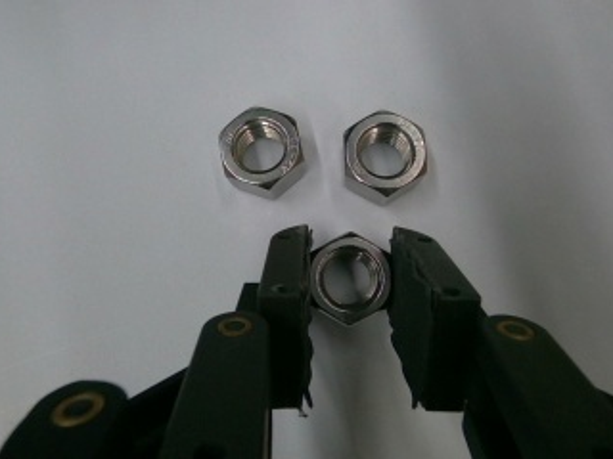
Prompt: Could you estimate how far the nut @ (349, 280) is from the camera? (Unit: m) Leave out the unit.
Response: 0.099

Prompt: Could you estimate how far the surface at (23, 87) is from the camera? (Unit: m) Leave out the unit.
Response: 0.127

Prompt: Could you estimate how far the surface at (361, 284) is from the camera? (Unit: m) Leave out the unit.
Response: 0.099

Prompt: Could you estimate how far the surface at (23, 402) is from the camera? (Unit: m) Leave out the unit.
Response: 0.110

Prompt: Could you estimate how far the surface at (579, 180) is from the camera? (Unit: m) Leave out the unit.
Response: 0.115

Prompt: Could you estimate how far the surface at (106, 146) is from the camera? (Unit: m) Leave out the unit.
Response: 0.122

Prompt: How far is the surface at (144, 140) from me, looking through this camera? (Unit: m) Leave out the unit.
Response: 0.122

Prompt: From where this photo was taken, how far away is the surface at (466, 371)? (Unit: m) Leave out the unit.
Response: 0.070

